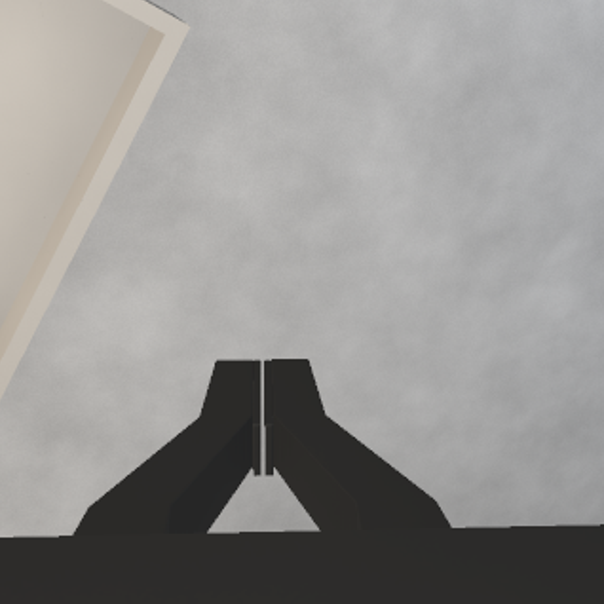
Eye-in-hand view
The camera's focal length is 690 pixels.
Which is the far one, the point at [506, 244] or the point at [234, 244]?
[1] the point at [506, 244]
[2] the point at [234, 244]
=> 1
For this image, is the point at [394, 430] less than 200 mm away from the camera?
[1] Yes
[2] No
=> 2
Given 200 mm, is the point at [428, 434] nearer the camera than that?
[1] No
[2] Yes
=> 1
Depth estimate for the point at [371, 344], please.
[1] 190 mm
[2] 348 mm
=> 2
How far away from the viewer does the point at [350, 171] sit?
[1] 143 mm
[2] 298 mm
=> 2
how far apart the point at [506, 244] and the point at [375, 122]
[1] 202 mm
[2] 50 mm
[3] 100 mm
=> 3
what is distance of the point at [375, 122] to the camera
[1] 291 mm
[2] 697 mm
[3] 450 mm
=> 1
